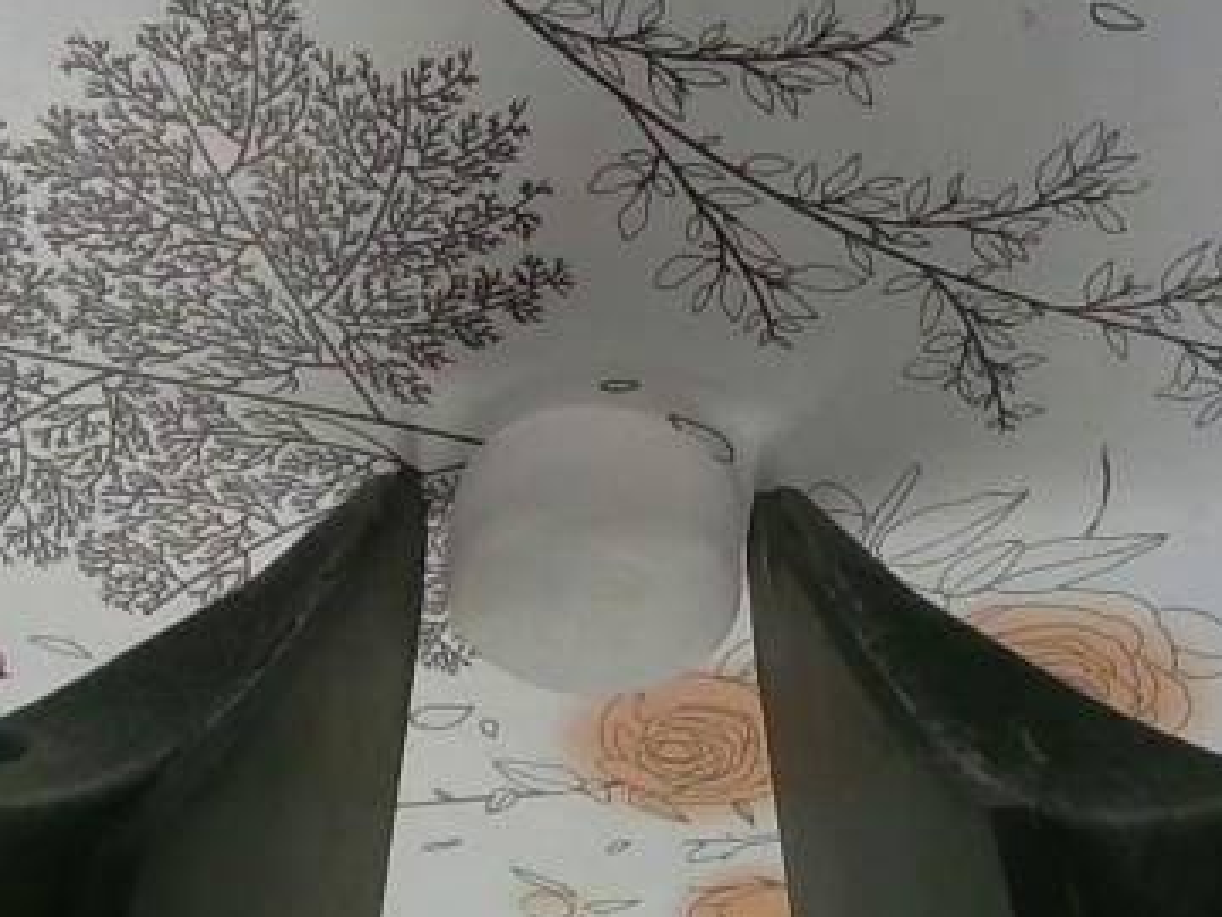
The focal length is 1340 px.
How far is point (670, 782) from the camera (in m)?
0.178
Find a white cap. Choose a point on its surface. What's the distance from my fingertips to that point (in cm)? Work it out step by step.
Where the fingertips would meet: pixel (581, 506), depth ≈ 14.9 cm
White cap: pixel (595, 528), depth ≈ 13.9 cm
Ahead = object depth - fingertip depth = 13.9 - 14.9 = -1.0 cm
Right of the fingertips ≈ 0.2 cm
Down from the fingertips ≈ 0.1 cm
Distance = sqrt(ahead^2 + right^2 + down^2) = sqrt((-1.0)^2 + 0.2^2 + 0.1^2) = 1.0 cm
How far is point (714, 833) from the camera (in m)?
0.184
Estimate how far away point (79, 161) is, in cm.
12.9
